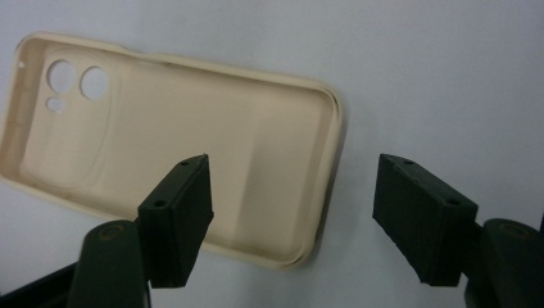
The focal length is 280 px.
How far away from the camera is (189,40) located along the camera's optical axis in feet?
0.46

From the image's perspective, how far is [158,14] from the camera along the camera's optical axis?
143 millimetres

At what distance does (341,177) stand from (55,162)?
15.2 centimetres

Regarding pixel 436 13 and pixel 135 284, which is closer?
pixel 135 284

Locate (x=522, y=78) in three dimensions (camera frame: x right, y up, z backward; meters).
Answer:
(0.102, 0.031, -0.113)

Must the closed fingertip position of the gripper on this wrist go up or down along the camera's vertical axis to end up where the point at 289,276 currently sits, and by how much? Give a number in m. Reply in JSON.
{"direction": "down", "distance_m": 0.049}

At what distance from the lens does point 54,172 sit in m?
0.15

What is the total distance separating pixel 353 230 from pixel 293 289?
1.53 inches

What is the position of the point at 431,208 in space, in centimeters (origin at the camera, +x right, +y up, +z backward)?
(3.9, -1.3, -6.8)

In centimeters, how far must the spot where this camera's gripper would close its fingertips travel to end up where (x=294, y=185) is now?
1.6

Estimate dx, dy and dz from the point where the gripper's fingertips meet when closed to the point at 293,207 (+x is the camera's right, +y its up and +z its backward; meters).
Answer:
(0.000, -0.017, -0.015)

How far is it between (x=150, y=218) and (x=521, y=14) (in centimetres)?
15.7

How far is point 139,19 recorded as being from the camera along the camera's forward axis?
144 millimetres

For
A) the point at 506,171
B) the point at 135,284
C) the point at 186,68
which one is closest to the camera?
the point at 135,284

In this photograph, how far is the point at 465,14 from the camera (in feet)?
0.38

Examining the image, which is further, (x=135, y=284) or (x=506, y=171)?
(x=506, y=171)

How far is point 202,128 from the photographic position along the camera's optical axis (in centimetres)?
13.7

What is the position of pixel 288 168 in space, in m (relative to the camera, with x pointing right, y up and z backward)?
(0.008, -0.007, -0.129)

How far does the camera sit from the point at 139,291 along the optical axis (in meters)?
0.05

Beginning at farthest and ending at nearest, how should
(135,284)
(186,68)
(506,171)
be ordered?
(186,68)
(506,171)
(135,284)

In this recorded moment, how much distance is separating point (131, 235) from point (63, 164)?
120mm

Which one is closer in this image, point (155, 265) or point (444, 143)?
point (155, 265)

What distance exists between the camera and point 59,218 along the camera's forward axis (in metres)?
0.15

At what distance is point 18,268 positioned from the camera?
155mm

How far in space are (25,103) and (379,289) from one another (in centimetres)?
20.7

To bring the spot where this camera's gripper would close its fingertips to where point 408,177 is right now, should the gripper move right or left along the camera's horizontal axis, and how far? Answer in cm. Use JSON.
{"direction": "right", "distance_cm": 2.9}

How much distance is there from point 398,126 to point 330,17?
58 mm
